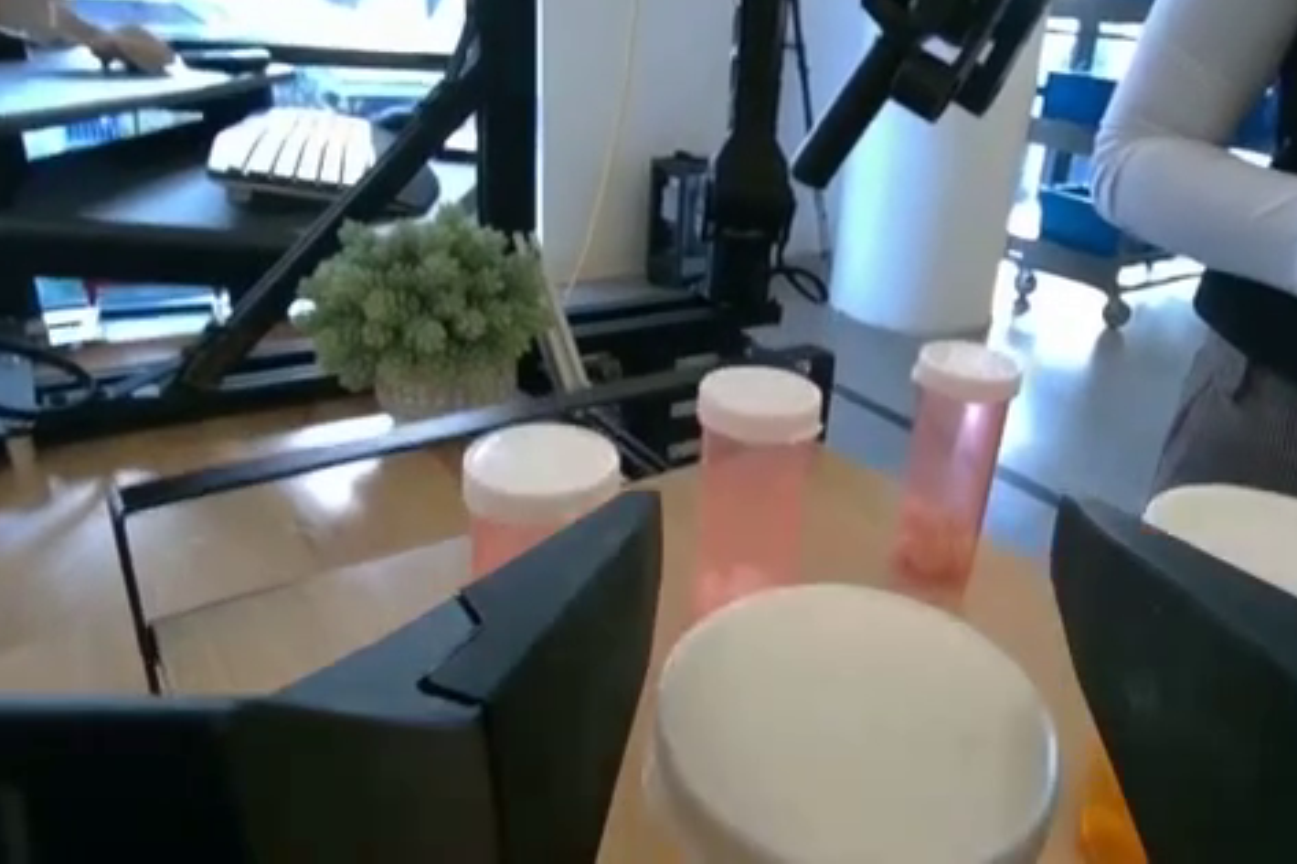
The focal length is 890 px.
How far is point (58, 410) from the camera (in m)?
0.582
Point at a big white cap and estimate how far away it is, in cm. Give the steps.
Position in the image: (538, 467)
Endpoints: (464, 473), (618, 473)
Size in the image = 618 - 464 = 154 px
Real size ~ 2.8 cm
Distance from the camera = focal length * real size / size in the image = 890 * 2.8 / 154 = 16.2 cm
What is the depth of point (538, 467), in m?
0.163
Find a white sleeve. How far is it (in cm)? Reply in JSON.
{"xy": [1257, 220], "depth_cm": 57.9}
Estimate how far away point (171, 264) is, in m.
0.854
